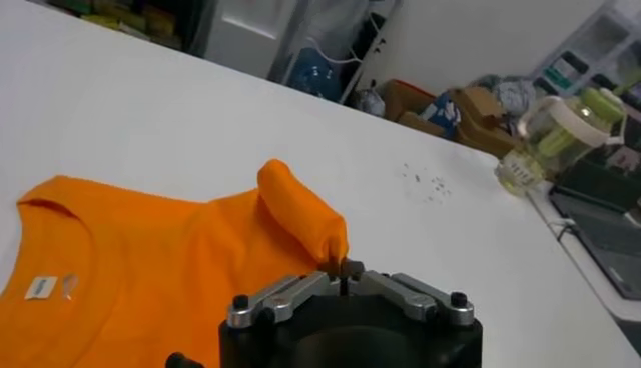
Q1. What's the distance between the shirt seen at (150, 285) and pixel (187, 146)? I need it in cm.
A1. 17 centimeters.

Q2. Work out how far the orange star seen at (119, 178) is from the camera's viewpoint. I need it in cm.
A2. I can't tell, because I don't see any orange star.

